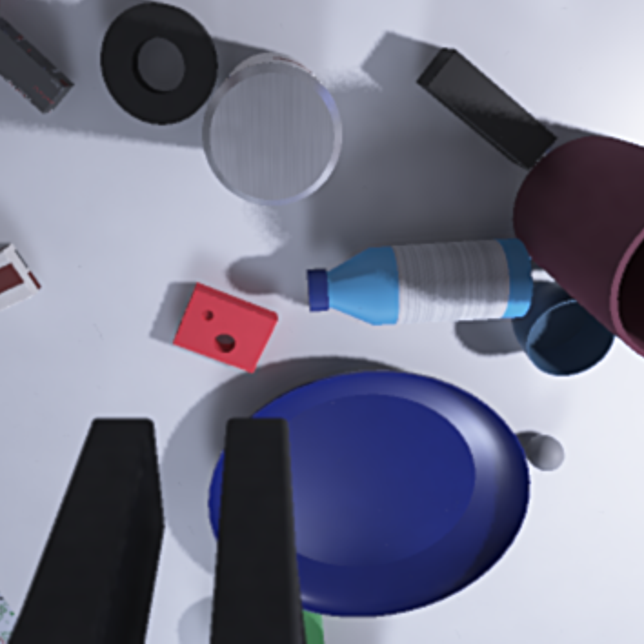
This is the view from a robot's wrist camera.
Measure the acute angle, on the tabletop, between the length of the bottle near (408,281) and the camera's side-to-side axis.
2°
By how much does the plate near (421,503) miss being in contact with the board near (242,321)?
25 millimetres
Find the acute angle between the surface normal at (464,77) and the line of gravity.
0°
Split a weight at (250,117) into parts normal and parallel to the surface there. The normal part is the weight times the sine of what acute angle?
90°
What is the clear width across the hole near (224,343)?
17 millimetres
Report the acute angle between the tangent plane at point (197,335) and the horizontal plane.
0°
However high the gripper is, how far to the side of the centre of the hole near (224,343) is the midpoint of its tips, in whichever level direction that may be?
154 millimetres
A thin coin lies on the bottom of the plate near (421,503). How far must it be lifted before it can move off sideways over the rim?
25 millimetres
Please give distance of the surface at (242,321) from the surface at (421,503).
240 millimetres
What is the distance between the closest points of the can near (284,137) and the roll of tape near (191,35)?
6 millimetres
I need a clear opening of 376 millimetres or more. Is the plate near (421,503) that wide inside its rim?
no
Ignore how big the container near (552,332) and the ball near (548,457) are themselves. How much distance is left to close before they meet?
75 millimetres
